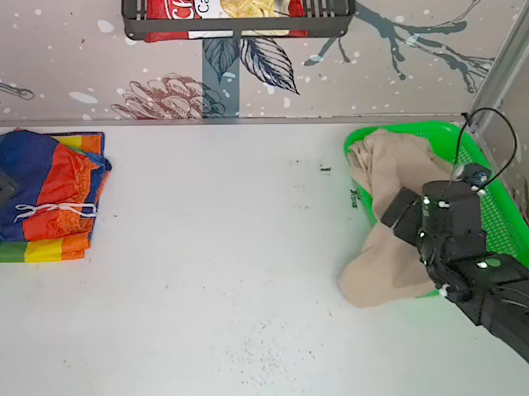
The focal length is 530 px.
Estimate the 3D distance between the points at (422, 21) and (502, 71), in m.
0.23
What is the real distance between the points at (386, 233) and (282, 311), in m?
0.24
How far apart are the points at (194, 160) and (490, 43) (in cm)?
69.0
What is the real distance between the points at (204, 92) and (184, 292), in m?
0.50
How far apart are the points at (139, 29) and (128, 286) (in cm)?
47.1
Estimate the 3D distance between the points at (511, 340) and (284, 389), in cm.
39.3
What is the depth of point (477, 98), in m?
1.25
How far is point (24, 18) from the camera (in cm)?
109.2
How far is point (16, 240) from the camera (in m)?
1.00
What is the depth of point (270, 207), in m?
1.08
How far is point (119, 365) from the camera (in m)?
0.88
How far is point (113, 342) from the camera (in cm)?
89.8
